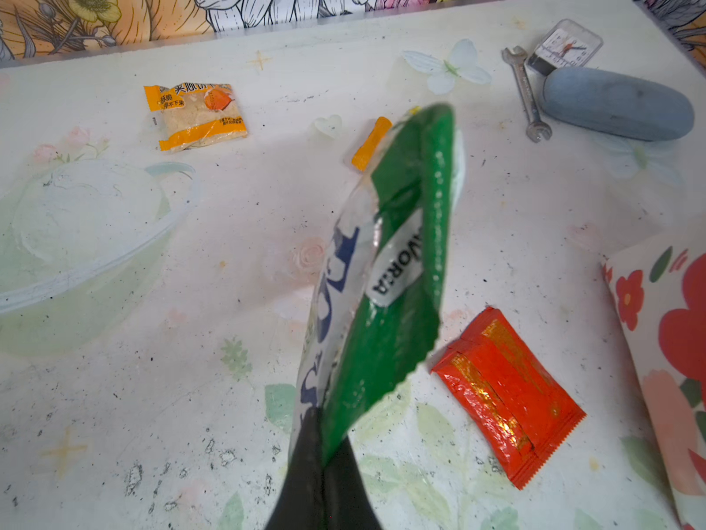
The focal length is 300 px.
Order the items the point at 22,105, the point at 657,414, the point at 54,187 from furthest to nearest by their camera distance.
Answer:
the point at 22,105
the point at 54,187
the point at 657,414

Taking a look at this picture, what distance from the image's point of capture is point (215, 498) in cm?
21.7

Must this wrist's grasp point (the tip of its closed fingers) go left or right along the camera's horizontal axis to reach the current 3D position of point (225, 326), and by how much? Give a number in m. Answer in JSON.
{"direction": "left", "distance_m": 0.105}

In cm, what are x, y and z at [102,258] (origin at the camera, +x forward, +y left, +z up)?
(26.4, 24.2, 0.6)

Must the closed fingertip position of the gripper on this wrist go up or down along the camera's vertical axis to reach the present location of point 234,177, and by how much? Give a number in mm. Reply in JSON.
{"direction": "up", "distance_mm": 137}

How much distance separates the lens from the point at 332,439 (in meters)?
0.079

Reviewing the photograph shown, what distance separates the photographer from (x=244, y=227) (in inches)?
11.47

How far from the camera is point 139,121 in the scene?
0.321 metres

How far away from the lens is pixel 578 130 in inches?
15.11

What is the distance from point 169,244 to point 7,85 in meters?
0.312

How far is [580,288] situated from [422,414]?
0.637ft

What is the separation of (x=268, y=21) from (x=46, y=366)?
0.479 meters

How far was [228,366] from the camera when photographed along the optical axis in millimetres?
248

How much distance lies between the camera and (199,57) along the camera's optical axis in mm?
365

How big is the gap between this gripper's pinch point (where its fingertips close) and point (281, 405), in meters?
0.167

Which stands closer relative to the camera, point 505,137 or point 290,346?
point 290,346

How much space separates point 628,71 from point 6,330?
0.762 metres

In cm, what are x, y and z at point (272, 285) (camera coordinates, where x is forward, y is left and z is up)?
(27.5, 7.7, -1.8)

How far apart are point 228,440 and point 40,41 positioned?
1.745 feet

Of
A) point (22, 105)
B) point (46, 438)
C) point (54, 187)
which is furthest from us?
point (22, 105)

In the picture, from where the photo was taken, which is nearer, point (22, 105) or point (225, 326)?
point (225, 326)

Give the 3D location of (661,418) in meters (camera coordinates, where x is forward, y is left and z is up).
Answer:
(0.244, -0.222, -0.103)

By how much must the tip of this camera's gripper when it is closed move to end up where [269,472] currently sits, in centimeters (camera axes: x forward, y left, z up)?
(13.2, 5.5, -10.0)

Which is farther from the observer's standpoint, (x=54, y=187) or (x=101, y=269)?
(x=54, y=187)

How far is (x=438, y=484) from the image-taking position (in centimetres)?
24.1

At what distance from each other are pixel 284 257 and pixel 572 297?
27.8 centimetres

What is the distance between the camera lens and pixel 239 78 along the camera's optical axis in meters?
0.359
